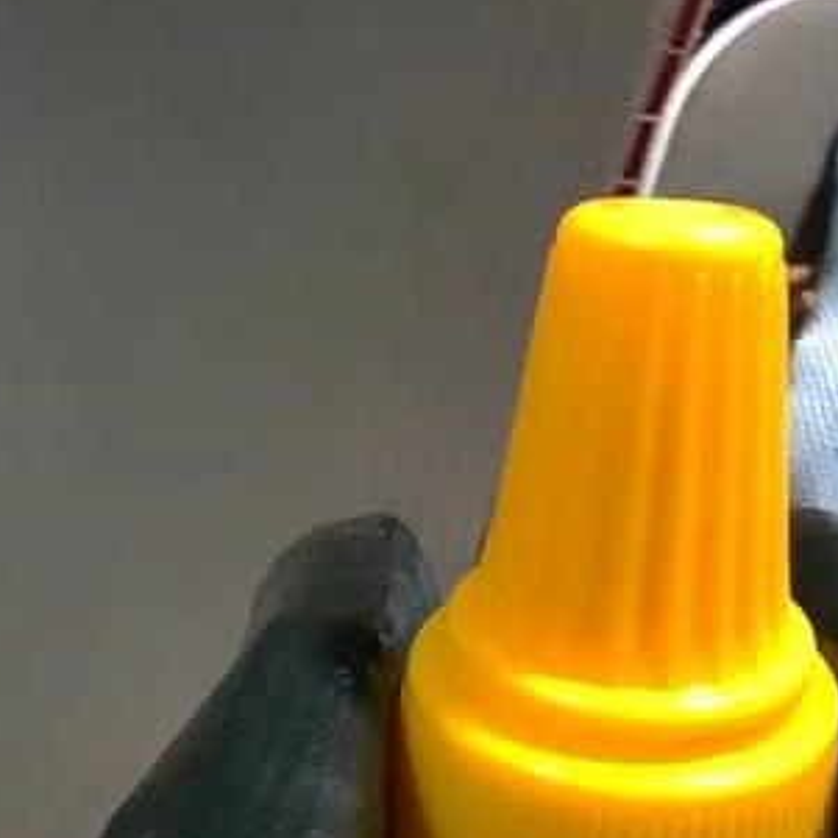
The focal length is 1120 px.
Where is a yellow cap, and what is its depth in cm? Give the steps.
Position in the image: (625, 686)
Edges: (423, 637), (818, 646)
Span in pixels = √((818 − 423)² + (646 − 637)²) = 395 px
True span ≈ 2.5 cm
Depth = focal length × true span / span in pixels = 1120 × 2.5 / 395 = 7.1 cm
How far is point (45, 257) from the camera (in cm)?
23.4
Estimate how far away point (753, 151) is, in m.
0.685
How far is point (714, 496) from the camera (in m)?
0.063
